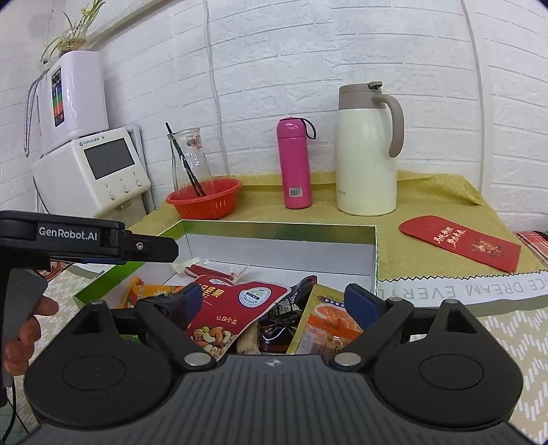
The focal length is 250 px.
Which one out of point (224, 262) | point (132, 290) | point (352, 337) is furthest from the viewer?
point (224, 262)

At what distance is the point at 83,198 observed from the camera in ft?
1.81

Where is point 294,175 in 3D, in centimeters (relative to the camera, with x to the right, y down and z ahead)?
(4.2, -10.2, 54.3)

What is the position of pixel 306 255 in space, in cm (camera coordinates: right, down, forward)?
(4.0, 4.0, 31.4)

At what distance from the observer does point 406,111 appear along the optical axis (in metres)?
0.48

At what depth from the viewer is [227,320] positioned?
19.7 cm

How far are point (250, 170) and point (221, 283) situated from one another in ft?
1.47

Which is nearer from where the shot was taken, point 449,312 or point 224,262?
point 449,312

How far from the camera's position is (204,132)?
0.64 metres

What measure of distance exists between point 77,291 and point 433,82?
2.714 feet

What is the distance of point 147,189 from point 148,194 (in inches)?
1.72

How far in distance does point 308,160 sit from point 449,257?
1.155 feet

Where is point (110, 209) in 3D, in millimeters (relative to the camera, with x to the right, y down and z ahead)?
(-444, -36, 591)

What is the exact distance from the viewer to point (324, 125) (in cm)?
55.3

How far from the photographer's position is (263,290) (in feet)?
0.72

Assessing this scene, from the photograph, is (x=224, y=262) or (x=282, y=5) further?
(x=282, y=5)

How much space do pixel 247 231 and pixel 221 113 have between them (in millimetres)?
415

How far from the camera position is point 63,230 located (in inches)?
3.88

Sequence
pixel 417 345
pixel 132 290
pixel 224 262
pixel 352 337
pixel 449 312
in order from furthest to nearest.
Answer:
pixel 224 262 → pixel 132 290 → pixel 352 337 → pixel 449 312 → pixel 417 345

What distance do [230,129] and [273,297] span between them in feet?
1.72

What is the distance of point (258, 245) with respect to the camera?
0.34m

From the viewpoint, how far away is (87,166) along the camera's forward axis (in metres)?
0.53
